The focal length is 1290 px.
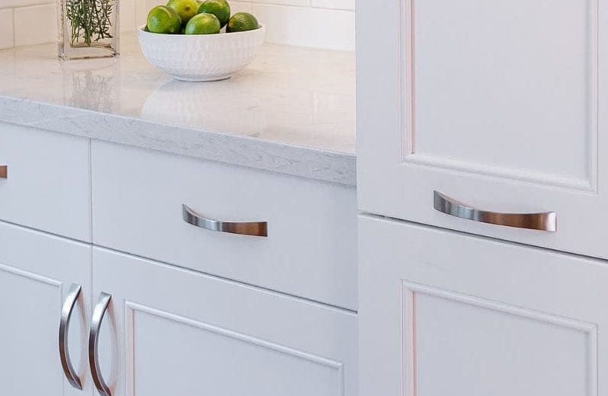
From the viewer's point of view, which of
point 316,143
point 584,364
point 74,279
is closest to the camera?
point 584,364

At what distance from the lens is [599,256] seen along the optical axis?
1.36 metres

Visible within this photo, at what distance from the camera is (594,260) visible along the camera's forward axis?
1.37m

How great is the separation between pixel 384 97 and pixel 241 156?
343 millimetres

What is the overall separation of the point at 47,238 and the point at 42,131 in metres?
0.18

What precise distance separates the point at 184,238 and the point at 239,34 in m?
0.46

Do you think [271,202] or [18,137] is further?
[18,137]

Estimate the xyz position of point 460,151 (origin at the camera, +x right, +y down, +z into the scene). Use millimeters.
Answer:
(179, -52, 1460)

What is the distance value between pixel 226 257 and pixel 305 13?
818 millimetres

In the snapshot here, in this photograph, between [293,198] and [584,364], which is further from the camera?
[293,198]

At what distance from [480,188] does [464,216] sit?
0.12 feet

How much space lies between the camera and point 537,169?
4.57 ft

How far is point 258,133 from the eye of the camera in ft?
5.94

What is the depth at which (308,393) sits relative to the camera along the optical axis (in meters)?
1.81

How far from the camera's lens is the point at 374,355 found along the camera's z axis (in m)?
1.59

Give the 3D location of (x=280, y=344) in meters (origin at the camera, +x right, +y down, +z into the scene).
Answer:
(-0.03, 0.21, 1.83)

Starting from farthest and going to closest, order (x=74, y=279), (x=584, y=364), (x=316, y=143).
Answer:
(x=74, y=279) → (x=316, y=143) → (x=584, y=364)

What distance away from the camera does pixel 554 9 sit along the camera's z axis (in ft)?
4.42

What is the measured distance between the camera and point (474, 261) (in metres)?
1.47

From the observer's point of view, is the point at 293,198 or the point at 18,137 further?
the point at 18,137

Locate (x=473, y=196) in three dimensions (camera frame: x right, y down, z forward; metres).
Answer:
(0.19, 0.00, 1.46)

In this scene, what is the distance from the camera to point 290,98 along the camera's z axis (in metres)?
2.07

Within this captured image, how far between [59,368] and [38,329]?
0.08 m
